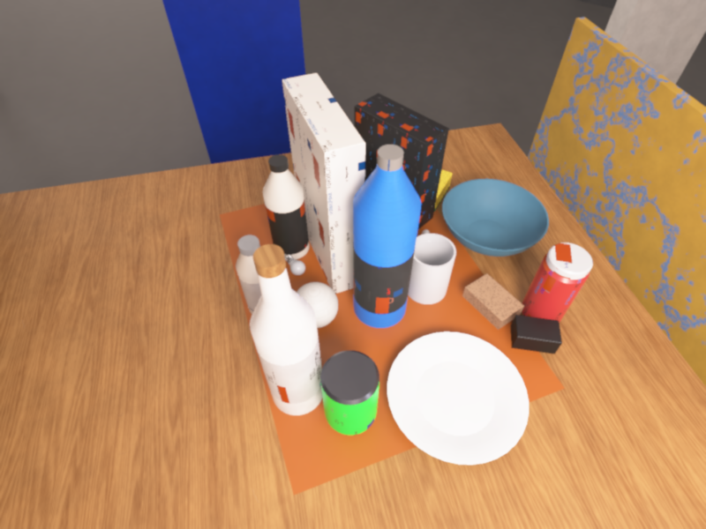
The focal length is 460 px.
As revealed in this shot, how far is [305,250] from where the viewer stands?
0.838m

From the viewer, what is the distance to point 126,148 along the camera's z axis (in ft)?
6.916

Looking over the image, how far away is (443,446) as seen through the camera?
0.606 meters

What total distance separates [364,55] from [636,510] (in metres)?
2.636

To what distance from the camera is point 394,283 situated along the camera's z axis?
65.4 centimetres

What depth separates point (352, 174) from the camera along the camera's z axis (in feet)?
1.972

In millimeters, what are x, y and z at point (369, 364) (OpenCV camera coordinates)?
(21, 126, 577)

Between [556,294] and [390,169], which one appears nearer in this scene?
[390,169]

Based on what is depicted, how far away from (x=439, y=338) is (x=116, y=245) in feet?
2.029

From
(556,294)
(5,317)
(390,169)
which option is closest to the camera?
(390,169)

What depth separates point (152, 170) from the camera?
2.004m

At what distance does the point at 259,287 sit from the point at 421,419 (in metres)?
0.304

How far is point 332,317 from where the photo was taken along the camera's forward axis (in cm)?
71.2

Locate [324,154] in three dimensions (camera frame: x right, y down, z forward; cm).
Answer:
(-3.5, -13.6, 56.3)

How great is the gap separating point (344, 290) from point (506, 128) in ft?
5.741

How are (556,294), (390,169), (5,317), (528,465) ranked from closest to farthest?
(390,169) → (528,465) → (556,294) → (5,317)

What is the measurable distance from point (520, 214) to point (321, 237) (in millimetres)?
400

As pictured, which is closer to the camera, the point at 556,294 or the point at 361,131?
the point at 556,294

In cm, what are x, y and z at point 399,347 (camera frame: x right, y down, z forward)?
(7.3, 13.1, 71.7)

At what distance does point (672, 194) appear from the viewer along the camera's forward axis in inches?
31.92

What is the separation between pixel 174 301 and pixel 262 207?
0.860 feet

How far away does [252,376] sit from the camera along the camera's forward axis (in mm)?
686

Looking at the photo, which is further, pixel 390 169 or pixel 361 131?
pixel 361 131
